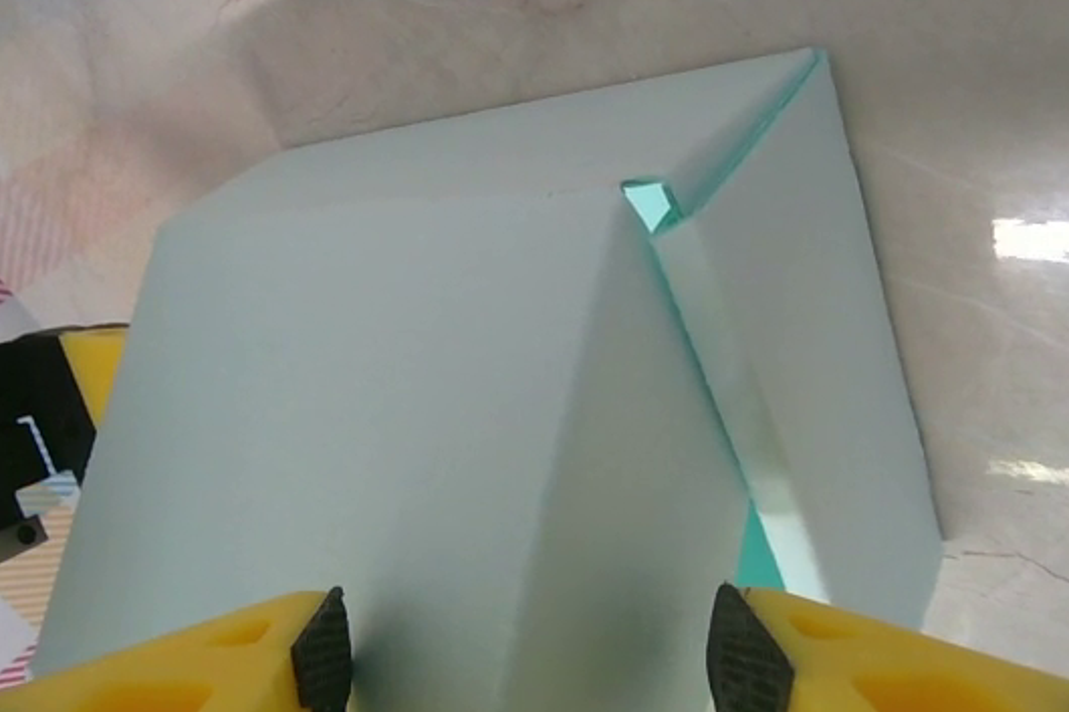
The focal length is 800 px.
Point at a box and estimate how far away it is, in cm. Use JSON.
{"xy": [444, 370], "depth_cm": 9.6}
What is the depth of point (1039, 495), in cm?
12.9
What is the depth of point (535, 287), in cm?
9.0
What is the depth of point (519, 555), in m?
0.080
